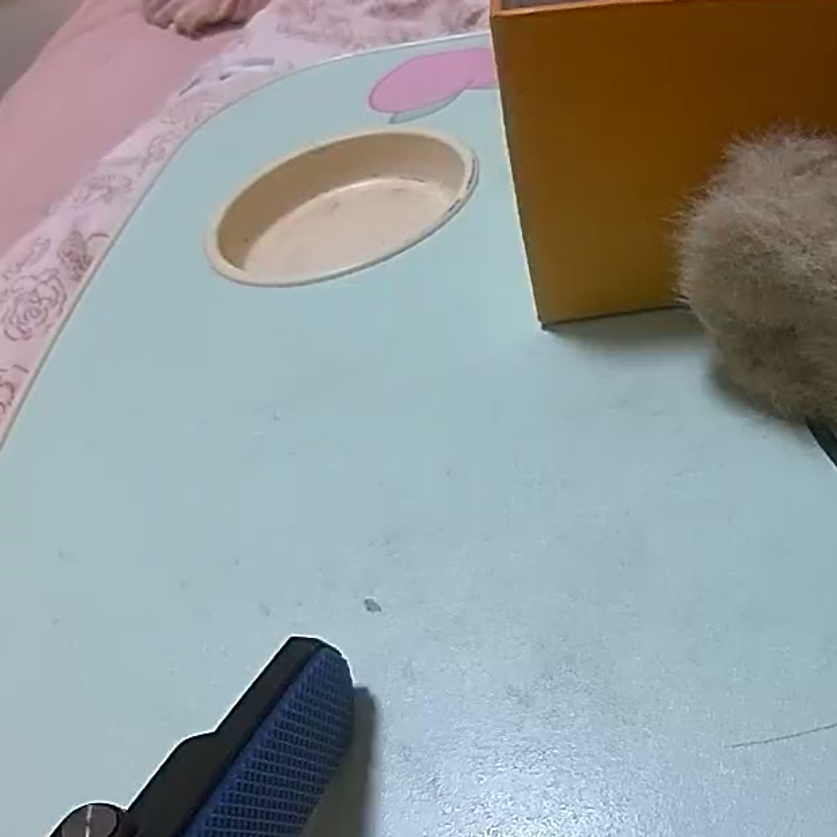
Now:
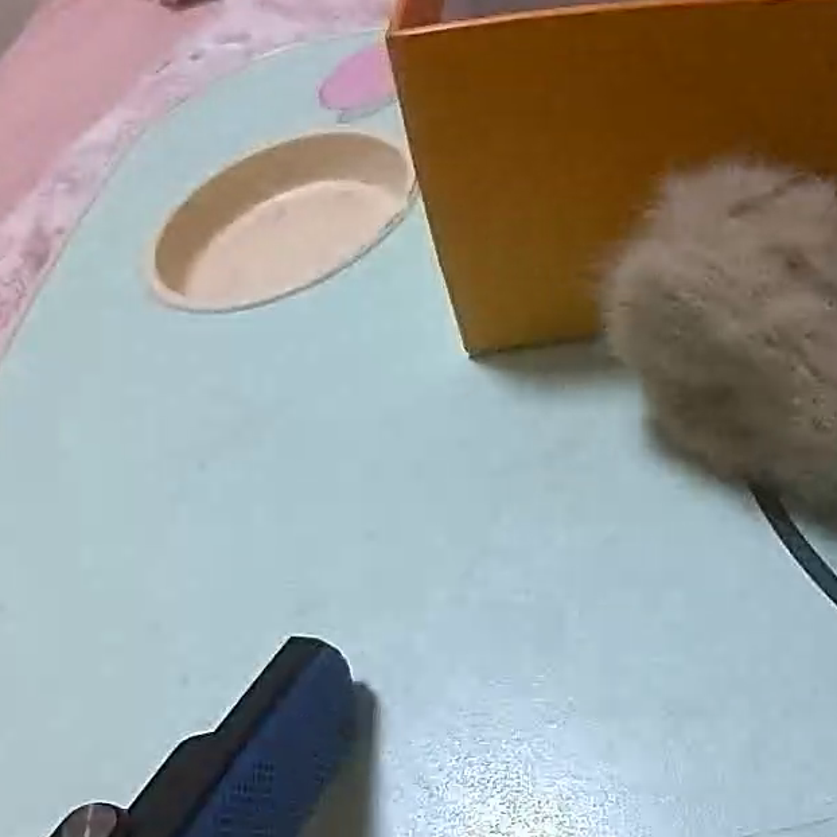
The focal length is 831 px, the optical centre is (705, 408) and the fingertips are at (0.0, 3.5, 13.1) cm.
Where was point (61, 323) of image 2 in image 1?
[113, 308]
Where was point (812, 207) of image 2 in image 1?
out of view
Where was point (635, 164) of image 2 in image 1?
[704, 136]
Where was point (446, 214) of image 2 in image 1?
[530, 179]
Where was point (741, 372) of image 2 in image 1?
[806, 307]
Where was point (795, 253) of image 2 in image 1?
out of view
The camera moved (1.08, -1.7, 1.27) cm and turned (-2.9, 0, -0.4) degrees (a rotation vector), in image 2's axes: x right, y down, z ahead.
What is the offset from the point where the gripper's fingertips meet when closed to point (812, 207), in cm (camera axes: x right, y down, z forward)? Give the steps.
In image 1: out of view, so can't triangulate
Depth by eye ≈ 12.0 cm
Right of the camera = (x − centre x) × depth / focal length = (812 − 705) × 12.0 / 831 = 1.5 cm
Down from the camera = (y − centre y) × depth / focal length = (207 − 408) × 12.0 / 831 = -2.9 cm
From the fingertips = (right, down, depth) − fingertips = (1.5, -2.9, 12.0) − (0.0, 3.5, 13.1) = (1.5, -6.4, -1.1) cm
Is that point where the fingertips would close? no
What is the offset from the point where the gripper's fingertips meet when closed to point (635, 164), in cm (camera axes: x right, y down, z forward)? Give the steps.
In image 1: (704, 136)
Lens distortion: small
Corrected for the turn = (704, 136) rotated by (2.9, 0, 0.4) degrees = (706, 89)
Shift in y = 89 − 164 = -75 px
Pixels from centre = 89 − 408 = -319 px
Depth = (focal length × move down − pixels from centre × move ahead) / shift = (831 × (-1.7) − (-319) × 1.27) / (-75) = (-1412.7 − (-405.13)) / (-75) = -1007.57 / (-75) = 13.4 cm
Right of the camera = (x − centre x) × depth / focal length = (635 − 705) × 13.4 / 831 = -1.1 cm
Down from the camera = (y − centre y) × depth / focal length = (164 − 408) × 13.4 / 831 = -3.9 cm
From the fingertips = (right, down, depth) − fingertips = (-1.1, -3.9, 13.4) − (0.0, 3.5, 13.1) = (-1.1, -7.4, 0.3) cm
Is that point where the fingertips would close? no
